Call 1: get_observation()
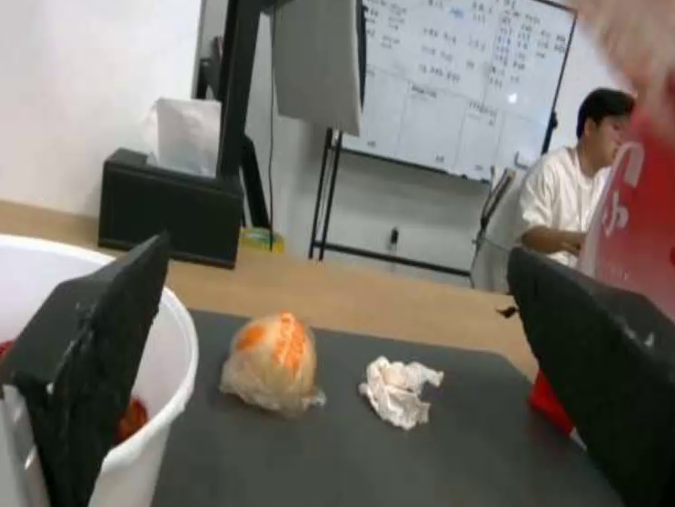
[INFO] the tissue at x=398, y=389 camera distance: 43.9 centimetres
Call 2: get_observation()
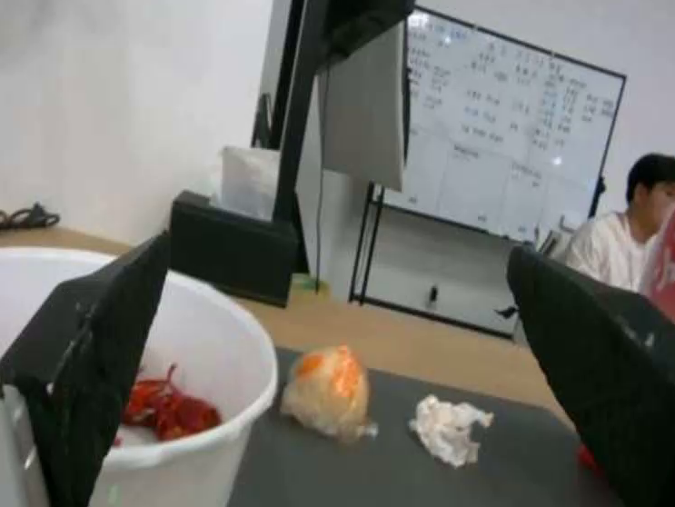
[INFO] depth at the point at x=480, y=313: 352.3 centimetres
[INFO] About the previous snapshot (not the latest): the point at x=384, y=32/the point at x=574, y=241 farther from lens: the point at x=384, y=32
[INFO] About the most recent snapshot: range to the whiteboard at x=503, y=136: 313.0 centimetres
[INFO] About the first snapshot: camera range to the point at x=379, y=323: 63.3 centimetres
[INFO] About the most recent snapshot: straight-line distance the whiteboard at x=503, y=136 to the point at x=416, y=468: 300.6 centimetres
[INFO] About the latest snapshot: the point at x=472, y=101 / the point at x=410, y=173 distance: 54.8 centimetres
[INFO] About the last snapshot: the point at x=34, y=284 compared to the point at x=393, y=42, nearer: the point at x=34, y=284
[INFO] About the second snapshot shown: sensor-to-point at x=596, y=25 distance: 309.0 centimetres
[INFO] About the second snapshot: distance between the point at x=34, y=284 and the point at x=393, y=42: 156.2 centimetres
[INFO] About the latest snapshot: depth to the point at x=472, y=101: 305.3 centimetres
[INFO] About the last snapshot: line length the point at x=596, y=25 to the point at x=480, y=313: 166.9 centimetres
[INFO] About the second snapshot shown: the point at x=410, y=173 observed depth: 307.0 centimetres
